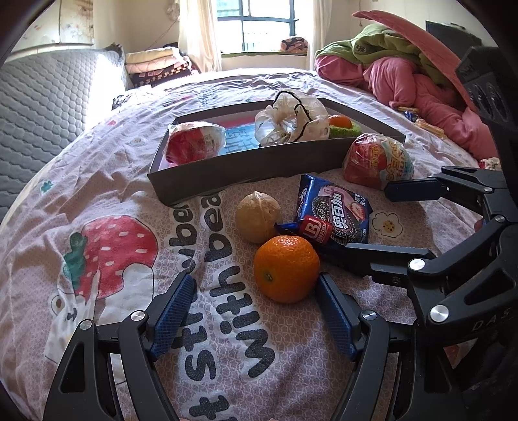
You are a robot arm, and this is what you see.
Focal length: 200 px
When painting this scene from back to front, would the blue cookie packet at pixel (333, 214) be painted after the green knitted nest?
yes
If a level laser beam moves upward across the image from its bottom, which of the green knitted nest or the walnut does it cross first?
the walnut
With pixel x increasing to the right, is the image centre's x minus the green knitted nest's x-coordinate positive or negative?
negative
When the green knitted nest is dragged toward the photo's centre, which side of it trails, right or left?
right
A mislabeled point sits on the orange at pixel (287, 269) although it was supposed to mark the egg-shaped wrapped snack at pixel (377, 160). Is the mistake an offset to the left or right?
left
An instruction says 'move ___ from the egg-shaped wrapped snack at pixel (377, 160) to reach the walnut' in the camera's view. Which word would make it wrong, left or right?
right
